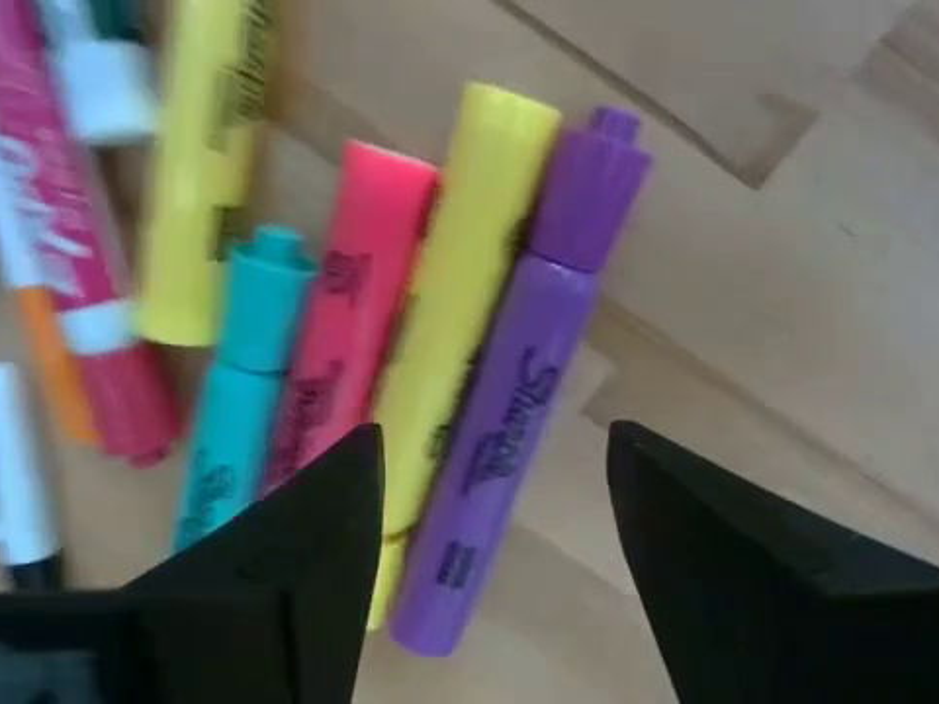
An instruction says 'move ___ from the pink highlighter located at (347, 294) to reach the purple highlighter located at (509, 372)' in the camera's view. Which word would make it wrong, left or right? Left
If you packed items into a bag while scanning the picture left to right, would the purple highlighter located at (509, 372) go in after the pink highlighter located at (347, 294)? Yes
